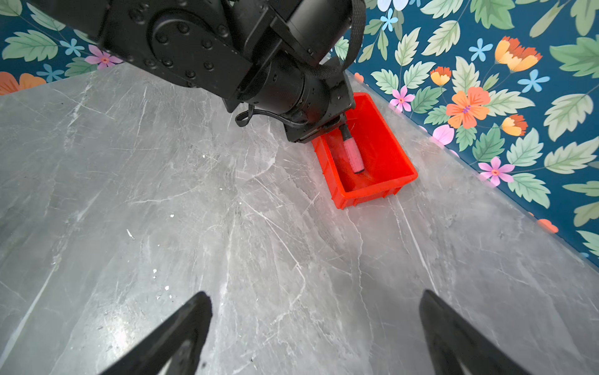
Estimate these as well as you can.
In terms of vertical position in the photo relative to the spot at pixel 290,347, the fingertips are further up.
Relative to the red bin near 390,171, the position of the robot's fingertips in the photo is lower.
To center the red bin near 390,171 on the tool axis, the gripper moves 15.0 centimeters to the right and 6.1 centimeters down.
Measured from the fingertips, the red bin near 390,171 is 32.9 centimeters away.
